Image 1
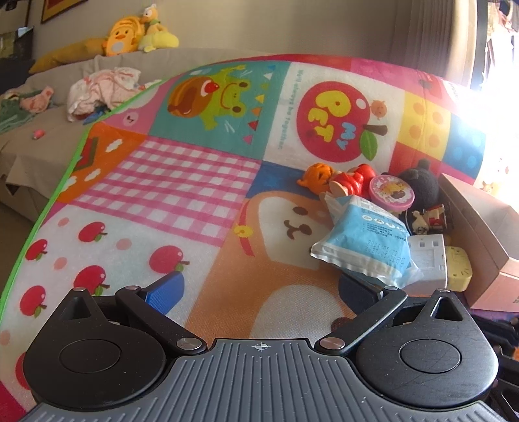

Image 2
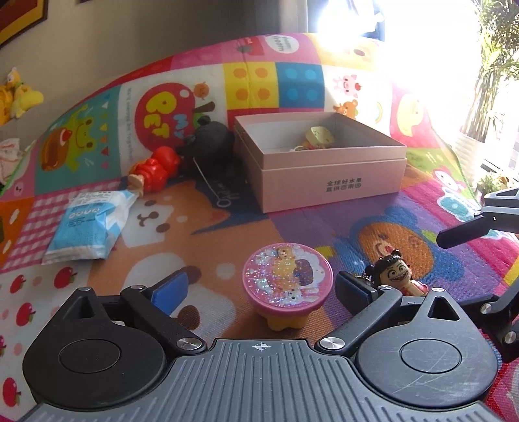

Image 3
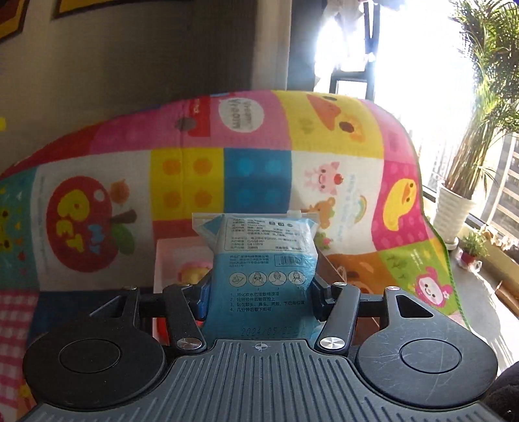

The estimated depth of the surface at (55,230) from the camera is 244 mm.
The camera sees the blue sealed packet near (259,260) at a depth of 127 mm.
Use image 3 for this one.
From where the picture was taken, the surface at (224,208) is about 329 mm away.
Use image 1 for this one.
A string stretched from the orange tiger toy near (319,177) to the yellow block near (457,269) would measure 197 mm.
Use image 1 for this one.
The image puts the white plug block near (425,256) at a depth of 177 mm.
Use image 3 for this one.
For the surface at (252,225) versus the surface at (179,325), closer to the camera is the surface at (179,325).
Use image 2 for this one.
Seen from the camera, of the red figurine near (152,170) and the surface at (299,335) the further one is the red figurine near (152,170).
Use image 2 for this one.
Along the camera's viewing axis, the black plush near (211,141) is 317 mm out.
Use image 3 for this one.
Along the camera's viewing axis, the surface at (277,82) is 533 mm out.
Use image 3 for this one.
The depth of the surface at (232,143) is 325 mm.
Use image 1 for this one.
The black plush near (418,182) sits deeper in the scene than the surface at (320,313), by 83 mm.
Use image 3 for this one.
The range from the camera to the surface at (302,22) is 698 mm.
